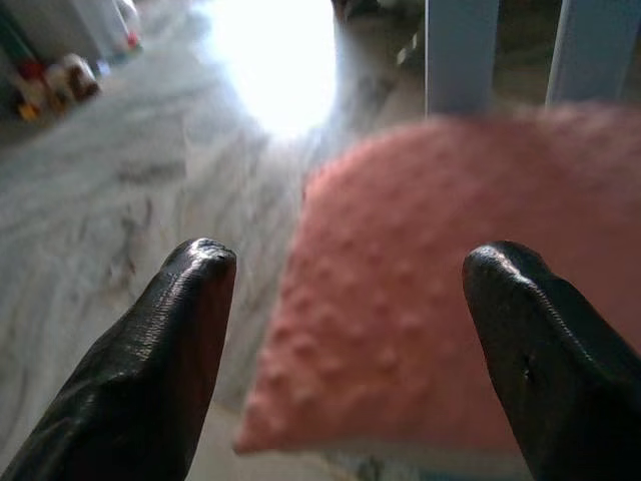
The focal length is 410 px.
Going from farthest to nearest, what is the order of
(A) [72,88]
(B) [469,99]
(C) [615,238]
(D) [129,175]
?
(A) [72,88], (D) [129,175], (B) [469,99], (C) [615,238]

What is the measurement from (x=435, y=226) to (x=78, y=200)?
952 millimetres

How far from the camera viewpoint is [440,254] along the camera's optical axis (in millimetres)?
203

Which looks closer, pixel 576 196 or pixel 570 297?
pixel 570 297

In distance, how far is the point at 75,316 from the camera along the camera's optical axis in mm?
742

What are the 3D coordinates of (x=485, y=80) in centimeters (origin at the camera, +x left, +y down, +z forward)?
(-11.7, -11.9, 29.8)

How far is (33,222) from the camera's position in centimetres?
90.4

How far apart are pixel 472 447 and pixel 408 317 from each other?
2.29 inches

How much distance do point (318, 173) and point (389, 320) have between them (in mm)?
150

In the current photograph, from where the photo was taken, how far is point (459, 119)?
0.919 ft

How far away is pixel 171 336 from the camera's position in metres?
0.064

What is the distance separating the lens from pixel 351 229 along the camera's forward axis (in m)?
0.231

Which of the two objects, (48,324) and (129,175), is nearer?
(48,324)

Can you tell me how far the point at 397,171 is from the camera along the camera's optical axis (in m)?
0.248

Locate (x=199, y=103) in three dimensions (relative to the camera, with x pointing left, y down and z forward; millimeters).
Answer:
(349, -386, 1126)

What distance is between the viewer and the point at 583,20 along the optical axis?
27.1cm

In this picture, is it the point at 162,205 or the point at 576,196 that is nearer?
the point at 576,196

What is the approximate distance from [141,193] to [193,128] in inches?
9.44

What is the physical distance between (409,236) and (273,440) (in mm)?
118

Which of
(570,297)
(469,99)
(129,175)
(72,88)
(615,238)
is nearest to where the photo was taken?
(570,297)

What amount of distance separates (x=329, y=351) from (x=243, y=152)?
2.677 ft

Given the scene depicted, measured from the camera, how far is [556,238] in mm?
195

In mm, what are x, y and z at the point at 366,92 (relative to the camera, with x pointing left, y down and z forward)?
(-101, -376, 1020)
